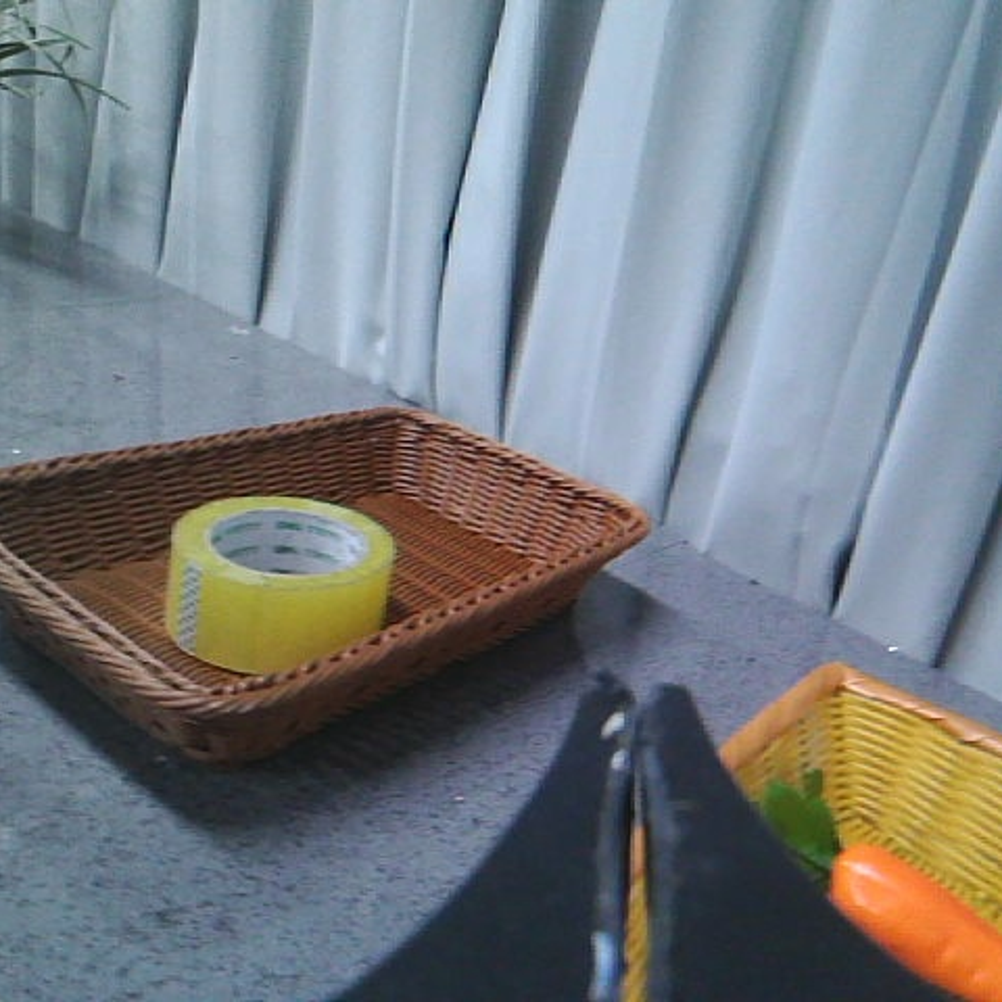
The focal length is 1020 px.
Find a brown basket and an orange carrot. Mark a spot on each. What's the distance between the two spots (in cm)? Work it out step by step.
Brown basket: pixel (502, 537), depth ≈ 70.0 cm
Orange carrot: pixel (929, 929), depth ≈ 40.8 cm
Gap in the image plane ≈ 25.1 cm
Depth gap = 70.0 − 40.8 = 29.2 cm
Straight-line distance = √(gap in the image plane² + depth gap²) = √(25.1² + 29.2²) = 38.5 cm
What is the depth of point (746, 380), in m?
0.771
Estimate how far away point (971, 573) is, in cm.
69.5
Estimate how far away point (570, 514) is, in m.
0.679
